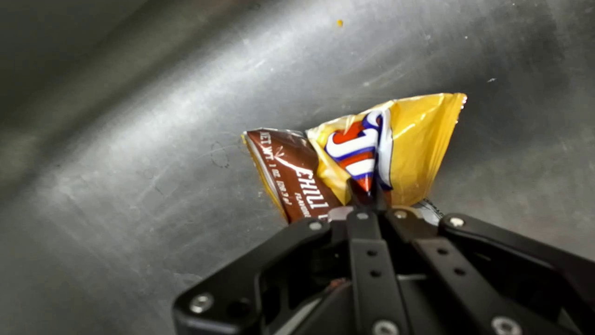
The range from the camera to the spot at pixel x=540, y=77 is nineteen centimetres.
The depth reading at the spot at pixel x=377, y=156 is fifteen centimetres.
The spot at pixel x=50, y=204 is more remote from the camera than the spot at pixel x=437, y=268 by fifteen centimetres.
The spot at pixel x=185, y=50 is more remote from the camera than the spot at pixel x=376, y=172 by five centimetres.
